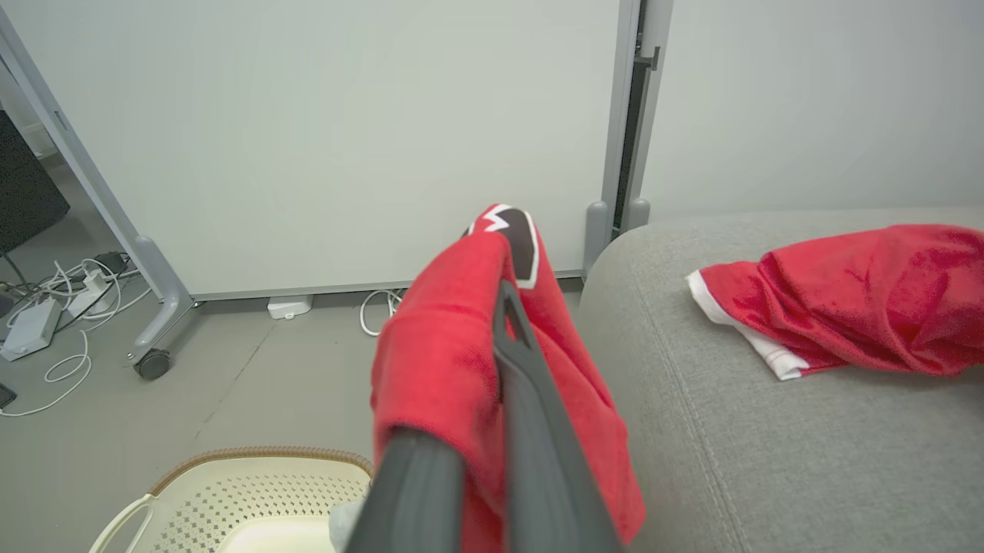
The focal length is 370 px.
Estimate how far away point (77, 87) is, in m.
0.592
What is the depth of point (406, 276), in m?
0.827
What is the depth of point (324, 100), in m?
0.612
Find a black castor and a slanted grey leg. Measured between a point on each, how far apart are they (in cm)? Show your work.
Black castor: pixel (153, 363), depth: about 75.7 cm
Slanted grey leg: pixel (115, 203), depth: about 72.6 cm
Offset across the image: about 33.4 cm
Depth offset = 75.7 - 72.6 = 3.1 cm
Distance = sqrt(offset across the image^2 + depth offset^2) = sqrt(33.4^2 + 3.1^2) = 33.5 cm
